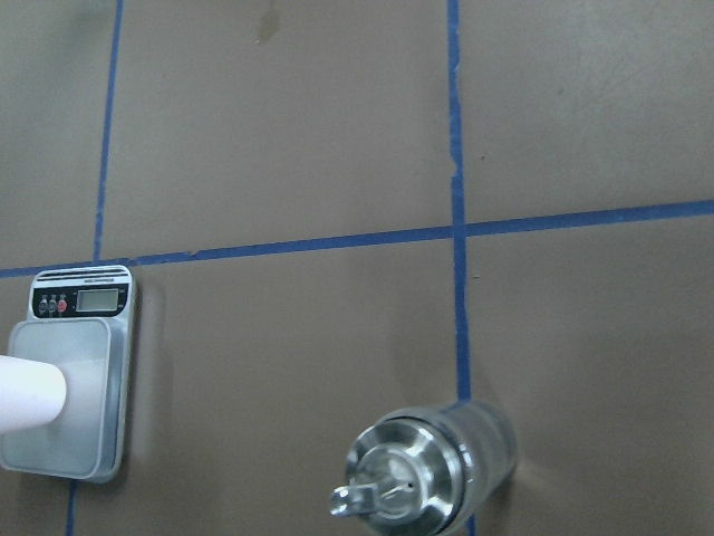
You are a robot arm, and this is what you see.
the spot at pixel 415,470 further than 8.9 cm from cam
Yes.
